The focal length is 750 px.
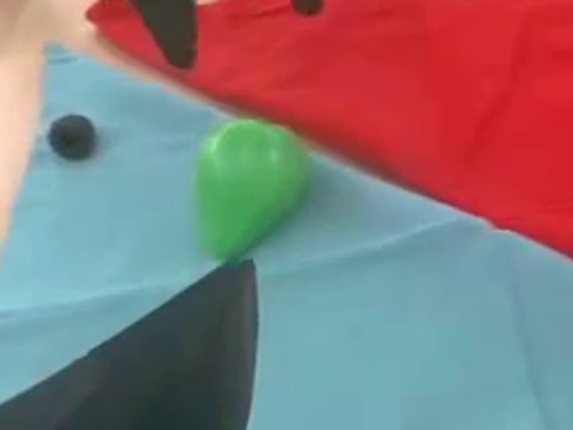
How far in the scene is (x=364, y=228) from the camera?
1.059ft

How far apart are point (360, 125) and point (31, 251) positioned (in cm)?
17.0

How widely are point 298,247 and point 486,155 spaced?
9.6 centimetres

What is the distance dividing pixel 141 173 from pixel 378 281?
0.488ft

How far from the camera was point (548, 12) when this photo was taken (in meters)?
0.395

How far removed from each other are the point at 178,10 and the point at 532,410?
0.190 meters

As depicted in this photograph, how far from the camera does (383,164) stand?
345 mm

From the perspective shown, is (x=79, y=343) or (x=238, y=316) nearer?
(x=238, y=316)

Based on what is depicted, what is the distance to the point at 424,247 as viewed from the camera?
0.307 m

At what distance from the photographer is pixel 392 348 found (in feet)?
0.924

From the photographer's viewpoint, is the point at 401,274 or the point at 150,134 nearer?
the point at 401,274

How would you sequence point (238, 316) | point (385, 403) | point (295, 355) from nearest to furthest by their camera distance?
1. point (238, 316)
2. point (385, 403)
3. point (295, 355)

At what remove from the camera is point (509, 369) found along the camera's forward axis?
0.860ft

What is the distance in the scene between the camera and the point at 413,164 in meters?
0.340

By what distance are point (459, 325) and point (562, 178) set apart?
0.284 feet

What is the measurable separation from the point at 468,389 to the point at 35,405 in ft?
0.715

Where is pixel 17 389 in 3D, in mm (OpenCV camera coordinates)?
(-107, 70, 316)

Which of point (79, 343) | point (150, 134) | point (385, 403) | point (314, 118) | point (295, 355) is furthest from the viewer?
point (150, 134)

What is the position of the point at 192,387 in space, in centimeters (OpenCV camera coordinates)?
(-0.9, 1.7, 7.5)

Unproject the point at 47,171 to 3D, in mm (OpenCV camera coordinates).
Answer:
(-126, -24, 413)

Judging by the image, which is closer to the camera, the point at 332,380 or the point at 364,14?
the point at 332,380

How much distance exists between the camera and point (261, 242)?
1.099 ft

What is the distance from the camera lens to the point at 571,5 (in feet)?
1.297
